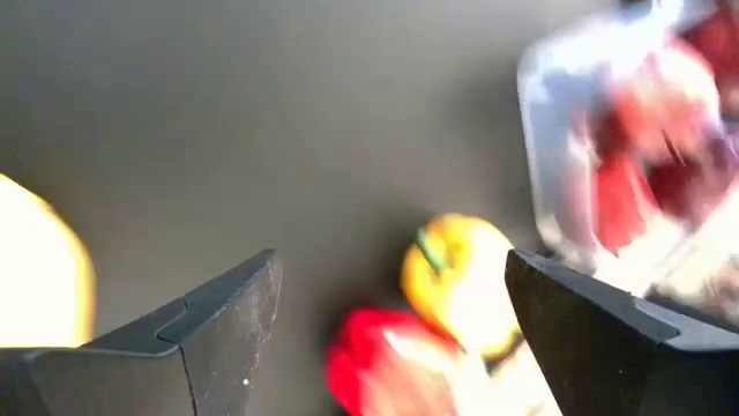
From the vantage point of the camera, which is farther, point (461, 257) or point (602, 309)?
point (461, 257)

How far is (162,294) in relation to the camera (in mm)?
194

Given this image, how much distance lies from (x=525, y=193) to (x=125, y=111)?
288mm

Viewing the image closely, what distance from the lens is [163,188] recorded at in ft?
0.599

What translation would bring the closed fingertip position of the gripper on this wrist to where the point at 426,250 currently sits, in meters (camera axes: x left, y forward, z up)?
(-0.028, 0.147, -0.009)

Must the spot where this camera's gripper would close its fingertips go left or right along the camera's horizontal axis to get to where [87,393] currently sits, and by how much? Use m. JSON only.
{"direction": "left", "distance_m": 0.042}

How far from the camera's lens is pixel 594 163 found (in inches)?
10.65

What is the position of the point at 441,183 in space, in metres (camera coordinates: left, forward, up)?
(-0.051, 0.269, 0.019)

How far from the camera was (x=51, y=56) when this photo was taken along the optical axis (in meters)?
0.151

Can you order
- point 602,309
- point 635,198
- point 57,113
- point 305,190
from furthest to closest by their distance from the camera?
point 635,198
point 305,190
point 57,113
point 602,309

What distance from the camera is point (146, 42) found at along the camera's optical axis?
165 millimetres

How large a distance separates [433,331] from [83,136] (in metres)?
0.216

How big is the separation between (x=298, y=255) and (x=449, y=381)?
0.120 m

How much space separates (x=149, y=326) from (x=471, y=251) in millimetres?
205

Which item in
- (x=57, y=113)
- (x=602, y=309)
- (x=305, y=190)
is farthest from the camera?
(x=305, y=190)

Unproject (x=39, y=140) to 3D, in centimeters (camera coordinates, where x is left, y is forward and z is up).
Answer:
(13.8, 15.5, 2.9)

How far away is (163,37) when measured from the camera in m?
0.168

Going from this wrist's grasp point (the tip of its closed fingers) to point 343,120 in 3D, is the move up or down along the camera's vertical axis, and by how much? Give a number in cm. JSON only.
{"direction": "up", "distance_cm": 7.1}

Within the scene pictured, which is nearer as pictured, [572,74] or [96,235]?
[96,235]

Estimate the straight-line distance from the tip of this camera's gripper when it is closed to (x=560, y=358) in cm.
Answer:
4.4

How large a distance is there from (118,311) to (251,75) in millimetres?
135

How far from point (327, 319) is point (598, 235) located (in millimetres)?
222

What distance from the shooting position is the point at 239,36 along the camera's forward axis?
0.601 feet

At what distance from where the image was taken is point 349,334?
24.7 centimetres

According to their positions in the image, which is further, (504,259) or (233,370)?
(504,259)

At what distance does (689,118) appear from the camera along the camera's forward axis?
221 mm

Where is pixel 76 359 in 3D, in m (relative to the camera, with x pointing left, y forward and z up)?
(0.031, 0.040, -0.016)
